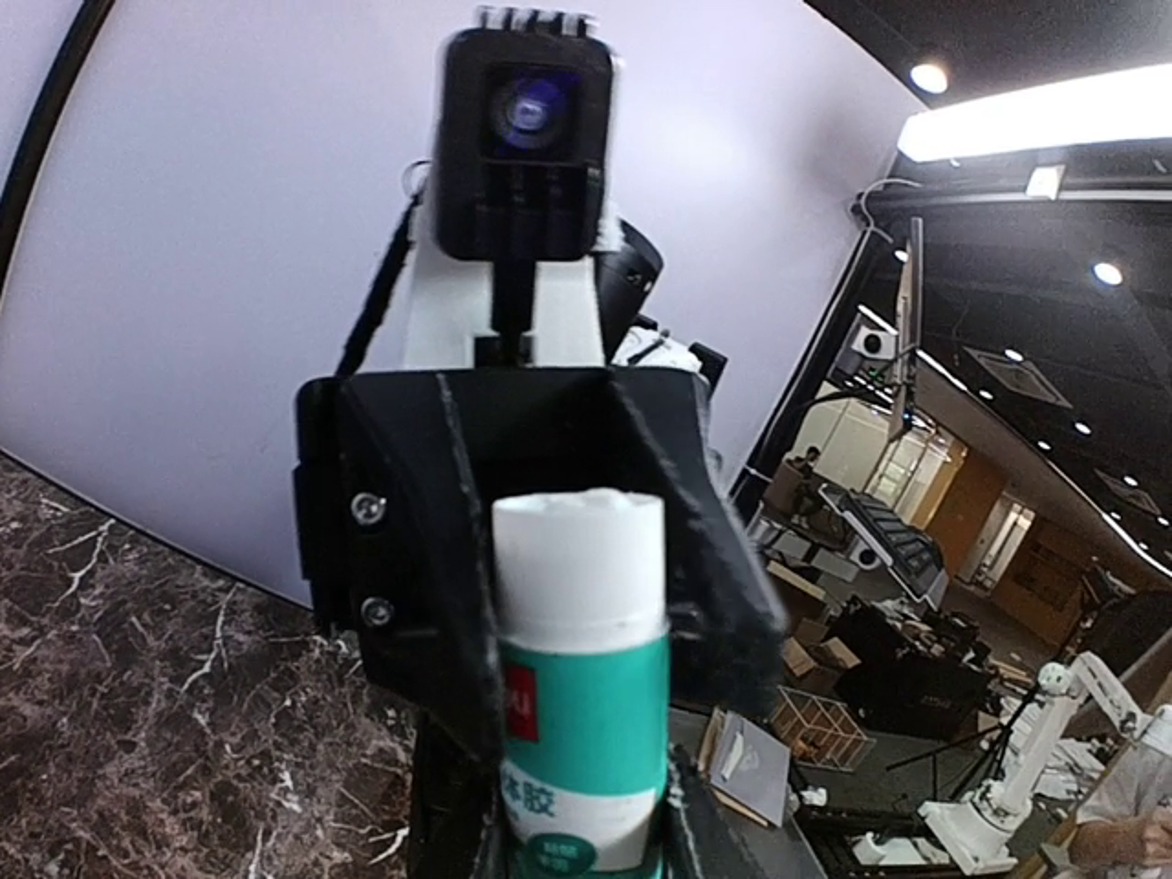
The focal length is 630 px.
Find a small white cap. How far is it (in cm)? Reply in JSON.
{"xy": [579, 557], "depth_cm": 6.9}
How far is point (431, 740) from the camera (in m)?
0.56
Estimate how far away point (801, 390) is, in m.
0.74
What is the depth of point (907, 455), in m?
4.99
